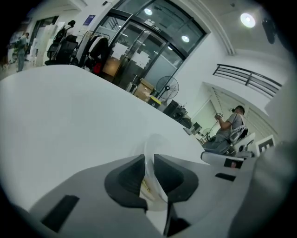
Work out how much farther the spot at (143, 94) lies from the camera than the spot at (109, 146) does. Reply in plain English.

Compared with the spot at (109, 146), the spot at (143, 94) is farther from the lens by 1.89 metres.

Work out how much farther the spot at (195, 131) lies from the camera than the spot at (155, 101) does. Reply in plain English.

Compared with the spot at (155, 101), the spot at (195, 131) is farther from the lens by 1.47 metres.

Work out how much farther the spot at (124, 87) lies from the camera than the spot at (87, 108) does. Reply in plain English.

Compared with the spot at (87, 108), the spot at (124, 87) is farther from the lens by 2.41 metres.

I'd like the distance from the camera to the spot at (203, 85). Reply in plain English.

The range from the camera to the spot at (203, 85) is 2.48 metres.

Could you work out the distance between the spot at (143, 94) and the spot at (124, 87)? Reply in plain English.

Taking depth into account, the spot at (143, 94) and the spot at (124, 87) are 1.13 metres apart.

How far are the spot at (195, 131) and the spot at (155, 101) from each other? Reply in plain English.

The spot at (195, 131) and the spot at (155, 101) sit about 3.17 metres from each other.

